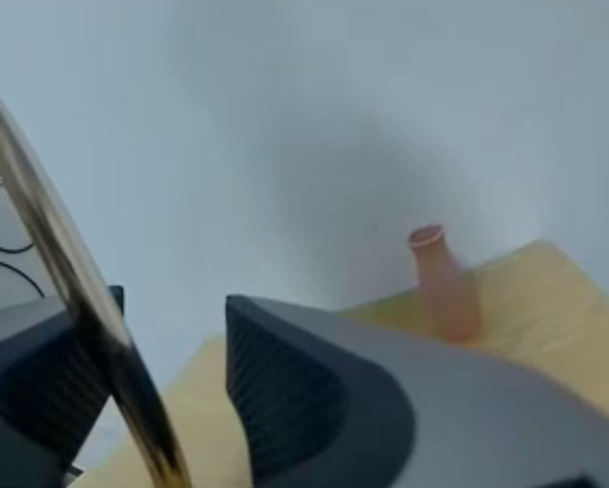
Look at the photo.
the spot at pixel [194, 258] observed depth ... 61.3 centimeters
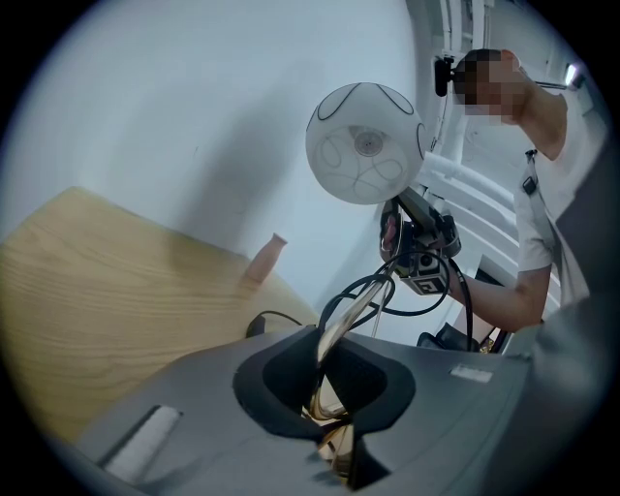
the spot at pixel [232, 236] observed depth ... 40.3 centimeters
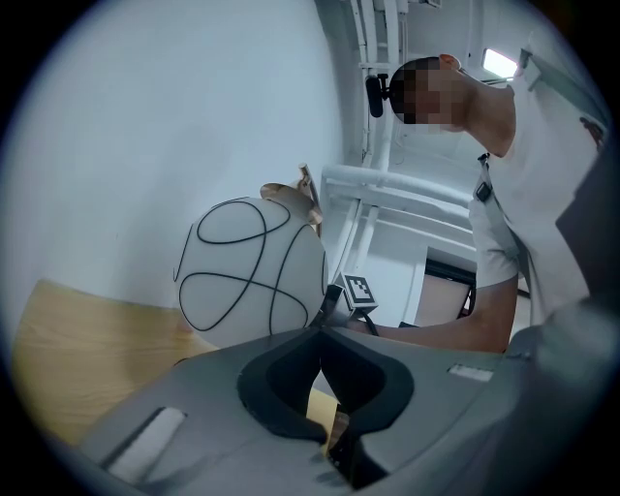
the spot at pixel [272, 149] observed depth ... 64.0 centimeters
